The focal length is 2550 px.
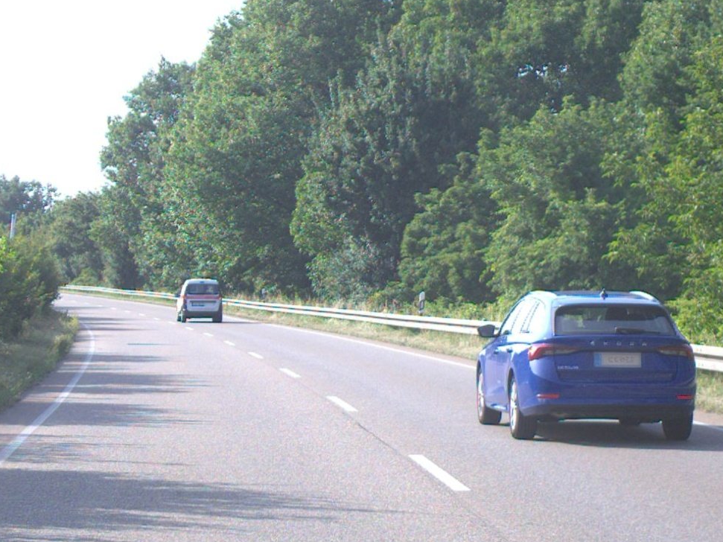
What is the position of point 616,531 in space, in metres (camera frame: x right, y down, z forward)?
(1.56, 1.59, 15.72)

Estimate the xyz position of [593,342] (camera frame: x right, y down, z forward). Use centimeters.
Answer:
(209, 65, 2319)

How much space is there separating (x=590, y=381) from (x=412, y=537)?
8.11 metres

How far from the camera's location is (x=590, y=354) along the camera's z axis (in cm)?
2323

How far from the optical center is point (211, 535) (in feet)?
50.1

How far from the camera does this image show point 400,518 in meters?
16.4

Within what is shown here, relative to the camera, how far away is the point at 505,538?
15243mm

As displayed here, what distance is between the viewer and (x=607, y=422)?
23402 millimetres

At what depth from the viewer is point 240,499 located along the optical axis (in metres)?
17.9

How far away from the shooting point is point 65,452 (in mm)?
22631

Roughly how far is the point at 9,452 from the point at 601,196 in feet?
152

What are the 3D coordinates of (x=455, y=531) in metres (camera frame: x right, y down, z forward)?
(0.57, 1.59, 15.60)

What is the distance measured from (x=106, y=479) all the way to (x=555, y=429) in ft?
18.8

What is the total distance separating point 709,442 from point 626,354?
1.90 m

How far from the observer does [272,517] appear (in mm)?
16398

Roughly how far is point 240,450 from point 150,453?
2.97ft

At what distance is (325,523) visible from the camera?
1608cm
